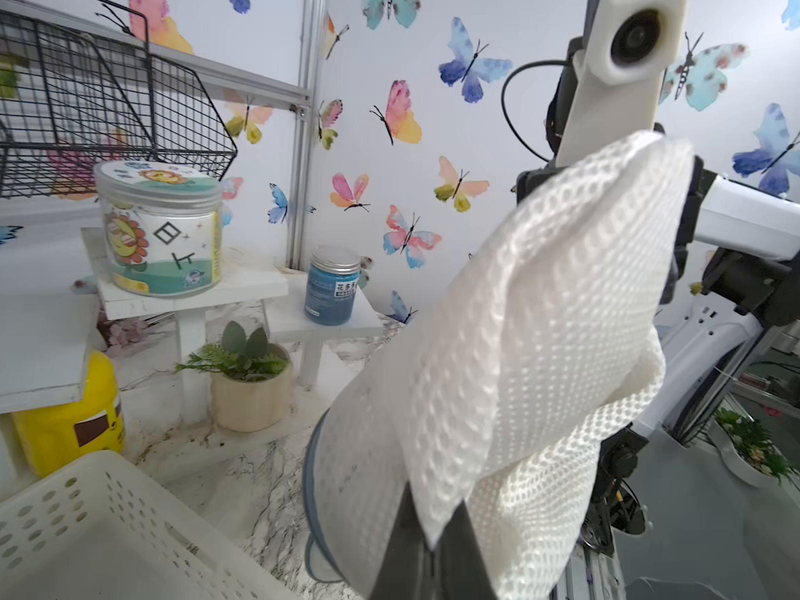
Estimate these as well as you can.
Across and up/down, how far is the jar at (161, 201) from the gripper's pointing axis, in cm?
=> It's 20.0 cm left and 4.0 cm up in the gripper's frame.
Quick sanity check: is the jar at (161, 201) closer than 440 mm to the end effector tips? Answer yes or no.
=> Yes
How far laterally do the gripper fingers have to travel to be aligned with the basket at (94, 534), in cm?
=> Maybe 32.3 cm left.
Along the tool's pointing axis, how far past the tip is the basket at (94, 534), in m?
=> 0.135 m or so.
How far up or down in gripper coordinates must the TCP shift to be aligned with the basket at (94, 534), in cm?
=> Shift 24.3 cm down.
